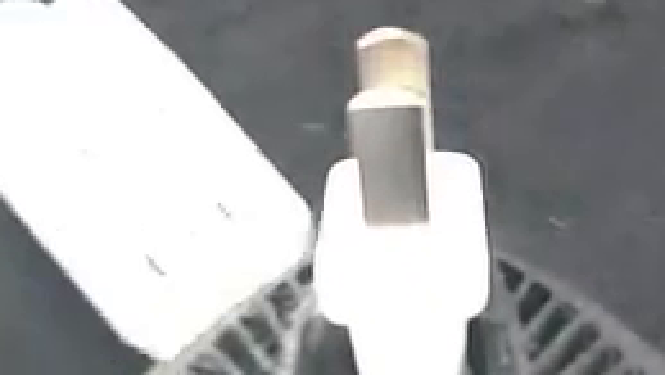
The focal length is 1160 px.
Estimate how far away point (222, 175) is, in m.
0.163
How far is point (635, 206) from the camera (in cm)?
18.4
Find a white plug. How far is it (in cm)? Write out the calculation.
Location: (401, 258)
Edges: (317, 286), (489, 286)
Size in pixels = 489 - 317 = 172 px
Real size: about 1.6 cm
Depth = focal length * real size / size in pixels = 1160 * 1.6 / 172 = 10.8 cm
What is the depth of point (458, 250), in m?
0.112
